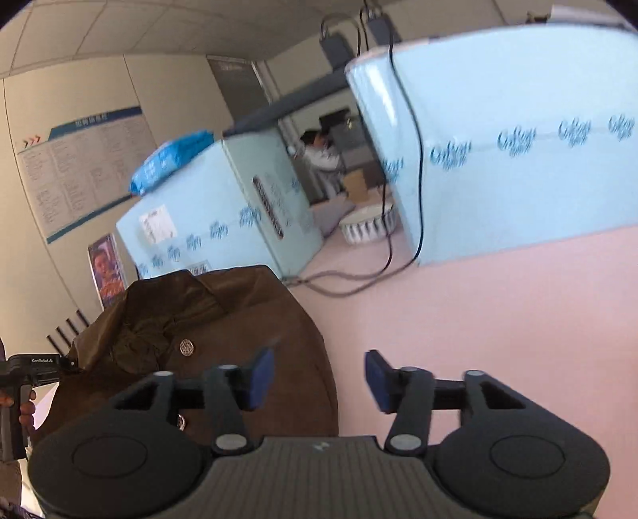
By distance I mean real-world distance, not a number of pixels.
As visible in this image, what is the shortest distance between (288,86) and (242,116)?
1.063 metres

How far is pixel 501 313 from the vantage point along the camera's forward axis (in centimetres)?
25.2

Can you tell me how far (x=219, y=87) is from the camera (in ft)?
8.937

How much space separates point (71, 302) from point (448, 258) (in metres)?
1.978

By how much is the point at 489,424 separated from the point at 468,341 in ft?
0.692

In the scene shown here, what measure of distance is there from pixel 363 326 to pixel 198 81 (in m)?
3.323

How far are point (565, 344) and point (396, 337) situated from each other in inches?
6.59

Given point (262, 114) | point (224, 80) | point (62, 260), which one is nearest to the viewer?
point (262, 114)

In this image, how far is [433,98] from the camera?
0.280 metres

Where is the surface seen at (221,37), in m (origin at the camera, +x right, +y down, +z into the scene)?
(-1.057, -2.641, 2.268)

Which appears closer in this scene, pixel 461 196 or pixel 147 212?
pixel 461 196

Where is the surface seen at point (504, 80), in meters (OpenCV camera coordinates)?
(0.212, -0.233, 0.234)

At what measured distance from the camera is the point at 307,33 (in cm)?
292.9

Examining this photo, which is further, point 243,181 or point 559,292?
point 243,181

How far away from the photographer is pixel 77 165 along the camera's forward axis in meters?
1.434

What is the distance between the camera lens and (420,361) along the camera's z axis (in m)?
0.250

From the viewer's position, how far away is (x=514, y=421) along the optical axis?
0.055 meters

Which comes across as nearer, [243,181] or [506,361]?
[506,361]

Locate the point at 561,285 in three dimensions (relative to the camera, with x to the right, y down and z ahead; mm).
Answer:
(252, 3, 236)

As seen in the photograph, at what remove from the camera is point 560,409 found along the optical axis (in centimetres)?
13.9

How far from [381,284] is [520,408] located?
1.110 feet

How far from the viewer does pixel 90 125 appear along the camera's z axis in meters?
1.494

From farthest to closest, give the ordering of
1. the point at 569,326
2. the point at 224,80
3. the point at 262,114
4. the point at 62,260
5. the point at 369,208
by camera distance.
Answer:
the point at 224,80 → the point at 62,260 → the point at 369,208 → the point at 262,114 → the point at 569,326
